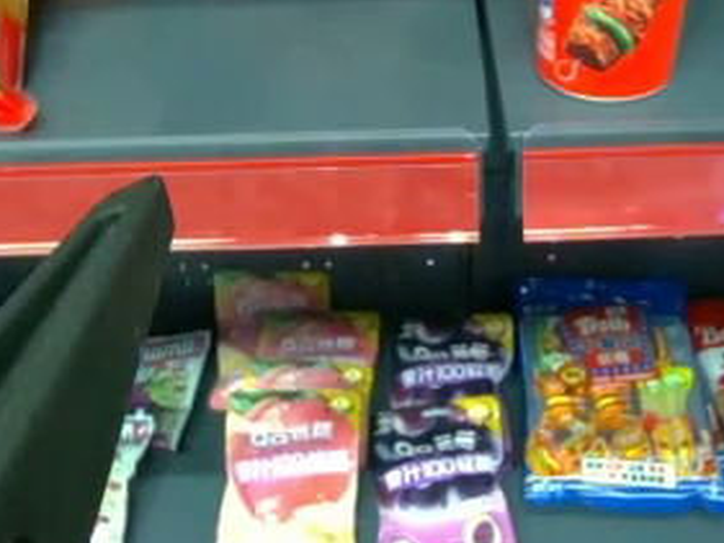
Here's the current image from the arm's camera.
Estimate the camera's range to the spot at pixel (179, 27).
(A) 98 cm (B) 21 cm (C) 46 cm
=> C
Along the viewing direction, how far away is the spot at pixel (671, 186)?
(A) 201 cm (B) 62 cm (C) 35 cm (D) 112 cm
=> C
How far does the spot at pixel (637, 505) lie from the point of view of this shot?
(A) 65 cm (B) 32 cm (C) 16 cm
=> A
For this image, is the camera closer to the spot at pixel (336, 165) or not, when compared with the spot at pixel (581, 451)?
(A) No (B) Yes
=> B
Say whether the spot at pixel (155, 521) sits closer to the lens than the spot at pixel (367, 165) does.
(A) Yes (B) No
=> B
